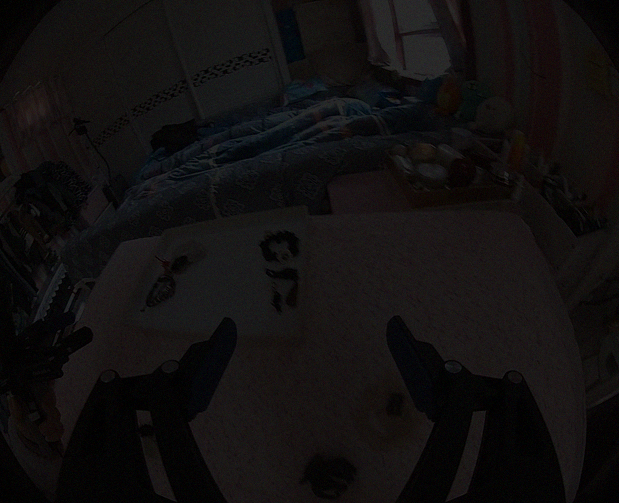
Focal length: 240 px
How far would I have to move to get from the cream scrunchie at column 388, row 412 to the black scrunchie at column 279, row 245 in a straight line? 30.1 cm
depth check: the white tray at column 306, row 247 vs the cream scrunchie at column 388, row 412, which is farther the white tray
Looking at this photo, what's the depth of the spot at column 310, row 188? 69.1 cm
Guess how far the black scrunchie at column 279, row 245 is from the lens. 40.0 cm
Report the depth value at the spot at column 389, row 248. 35.3 cm
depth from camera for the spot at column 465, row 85 66.6 cm
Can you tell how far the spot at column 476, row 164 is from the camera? 47.3 cm
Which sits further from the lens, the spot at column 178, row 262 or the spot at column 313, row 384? the spot at column 178, row 262
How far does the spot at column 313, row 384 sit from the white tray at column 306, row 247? 20.0 cm
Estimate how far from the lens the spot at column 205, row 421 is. 22.2 cm
